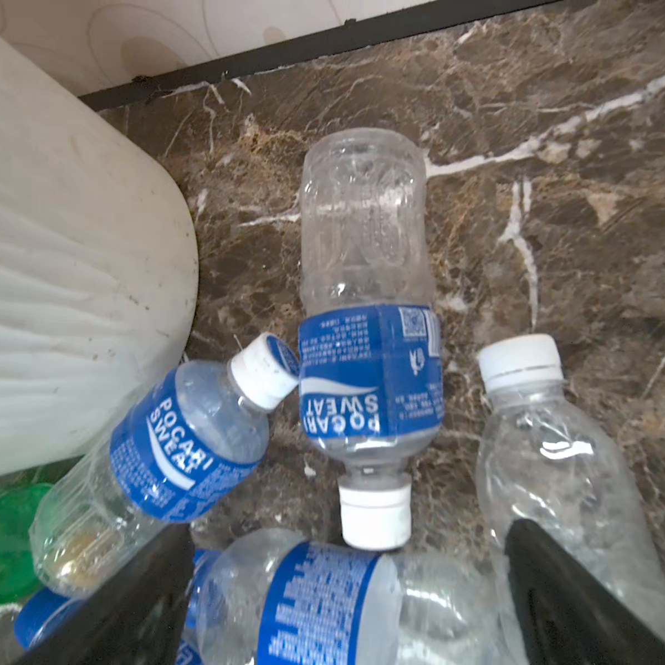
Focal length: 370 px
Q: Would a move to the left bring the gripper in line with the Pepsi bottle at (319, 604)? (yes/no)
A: yes
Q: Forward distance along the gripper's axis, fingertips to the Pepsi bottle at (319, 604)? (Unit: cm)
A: It's 2 cm.
